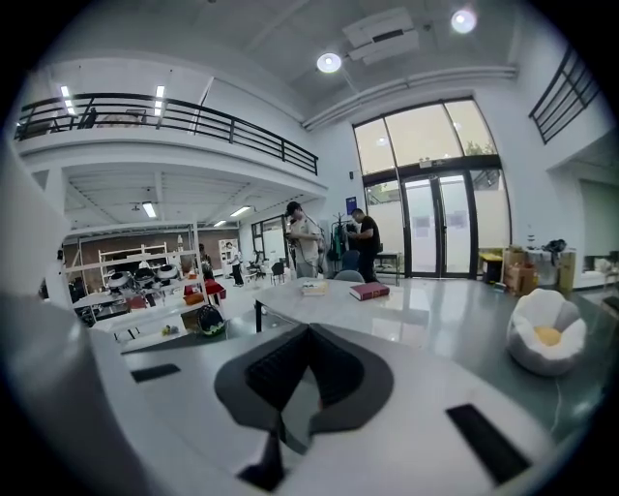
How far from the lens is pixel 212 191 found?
114.79 inches

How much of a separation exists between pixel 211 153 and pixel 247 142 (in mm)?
866

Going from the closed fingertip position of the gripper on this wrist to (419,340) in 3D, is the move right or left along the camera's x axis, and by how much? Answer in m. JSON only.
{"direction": "right", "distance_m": 0.405}

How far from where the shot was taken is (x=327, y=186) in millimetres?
3815

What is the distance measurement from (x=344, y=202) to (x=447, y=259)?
2.818 metres

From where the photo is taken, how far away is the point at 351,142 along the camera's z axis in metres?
3.268

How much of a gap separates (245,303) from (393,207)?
4.043 metres

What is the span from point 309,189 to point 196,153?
8.138 feet

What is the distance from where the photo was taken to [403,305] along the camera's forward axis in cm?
70.2

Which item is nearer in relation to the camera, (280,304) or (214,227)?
(280,304)

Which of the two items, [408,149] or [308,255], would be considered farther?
[408,149]

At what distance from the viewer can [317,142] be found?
378.0 centimetres

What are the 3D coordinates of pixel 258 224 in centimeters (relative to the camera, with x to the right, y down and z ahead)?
(-195.3, -93.9, 518.5)

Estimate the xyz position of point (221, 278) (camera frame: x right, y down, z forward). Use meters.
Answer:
(-3.597, 1.157, 5.285)

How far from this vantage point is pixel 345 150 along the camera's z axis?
338.9cm

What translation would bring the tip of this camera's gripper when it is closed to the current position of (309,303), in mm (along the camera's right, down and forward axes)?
(-3, 285, 776)

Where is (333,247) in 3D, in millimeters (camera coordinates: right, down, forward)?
(553, -55, 3704)

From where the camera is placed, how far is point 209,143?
5.321 feet

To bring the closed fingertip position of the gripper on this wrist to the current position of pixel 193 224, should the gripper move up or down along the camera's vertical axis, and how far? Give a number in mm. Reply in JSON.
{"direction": "up", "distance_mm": 405}

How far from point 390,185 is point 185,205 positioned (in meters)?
5.453

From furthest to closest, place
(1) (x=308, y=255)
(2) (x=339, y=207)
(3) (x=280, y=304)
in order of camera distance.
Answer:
1. (2) (x=339, y=207)
2. (1) (x=308, y=255)
3. (3) (x=280, y=304)

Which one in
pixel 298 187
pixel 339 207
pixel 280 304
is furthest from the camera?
pixel 339 207

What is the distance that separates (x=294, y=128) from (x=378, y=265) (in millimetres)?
4112

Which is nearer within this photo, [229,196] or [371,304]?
[371,304]

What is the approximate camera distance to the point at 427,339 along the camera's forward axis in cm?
40.9

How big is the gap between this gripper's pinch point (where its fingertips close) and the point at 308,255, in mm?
1771

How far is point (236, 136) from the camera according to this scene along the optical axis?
2.109 meters
